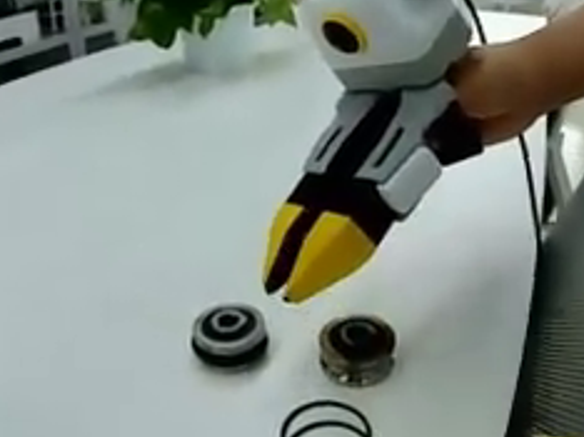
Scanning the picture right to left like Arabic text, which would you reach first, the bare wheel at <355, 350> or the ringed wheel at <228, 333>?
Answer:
the bare wheel
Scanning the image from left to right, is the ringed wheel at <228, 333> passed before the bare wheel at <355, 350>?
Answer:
yes
